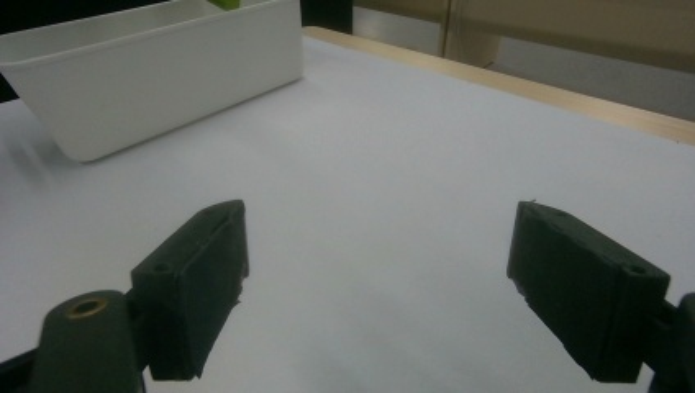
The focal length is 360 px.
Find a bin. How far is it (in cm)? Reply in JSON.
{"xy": [156, 81], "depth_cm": 31.8}
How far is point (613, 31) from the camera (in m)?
1.265
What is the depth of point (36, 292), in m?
0.217
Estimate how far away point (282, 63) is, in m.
0.398
